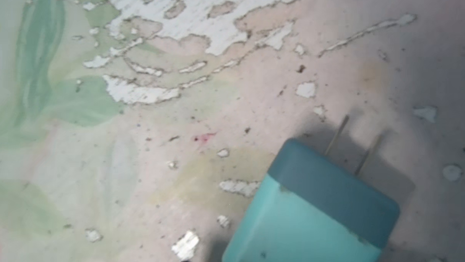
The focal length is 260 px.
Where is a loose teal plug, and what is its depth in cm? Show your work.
Position in the image: (311, 234)
Opposite edges: (260, 184), (379, 255)
Size in pixels = √((379 - 260)² + (255 - 184)²) = 139 px
Actual size ≈ 4.0 cm
Depth = focal length × actual size / size in pixels = 260 × 4.0 / 139 = 7.5 cm
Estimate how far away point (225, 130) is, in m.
0.11
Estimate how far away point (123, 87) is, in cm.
11.4
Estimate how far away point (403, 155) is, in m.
0.10
